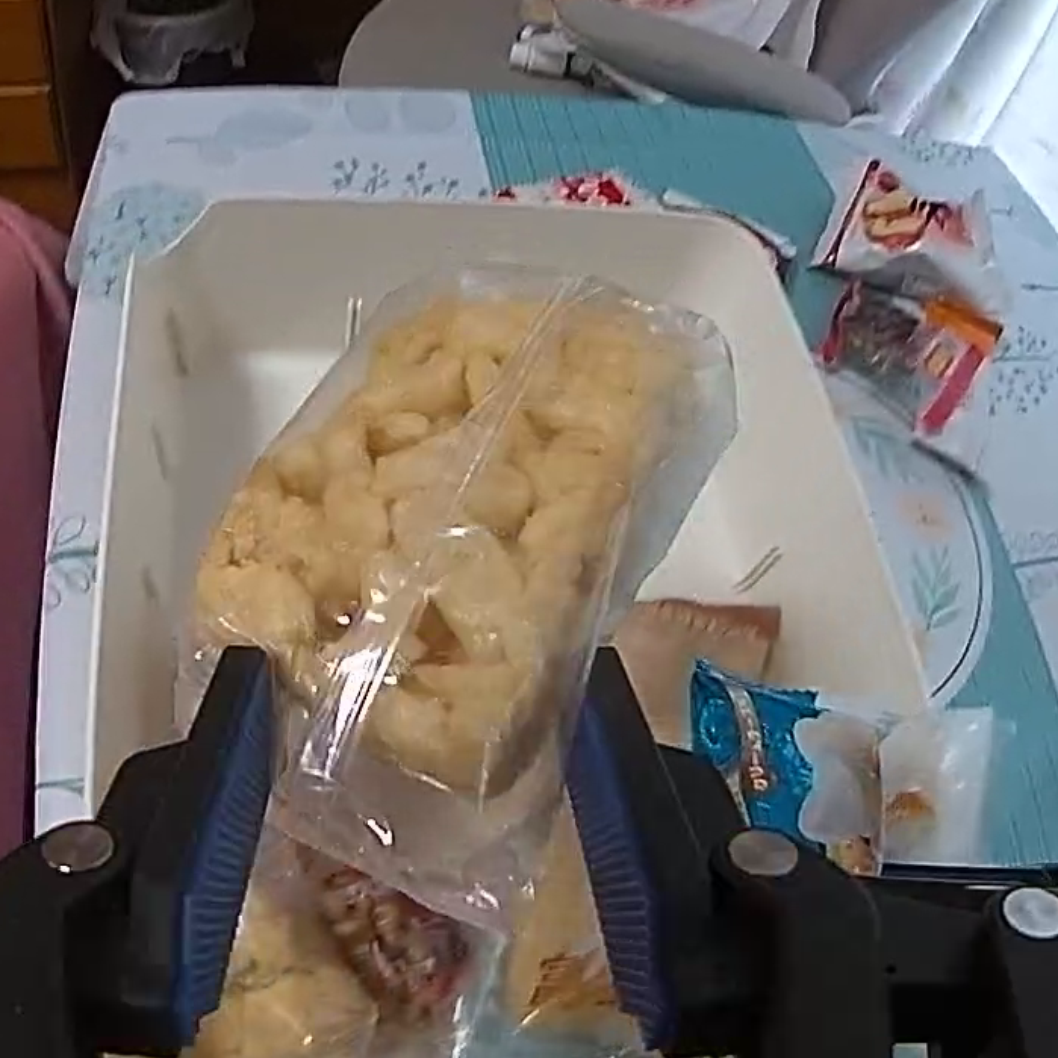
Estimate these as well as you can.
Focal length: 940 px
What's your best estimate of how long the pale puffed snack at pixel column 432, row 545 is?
9.4 centimetres
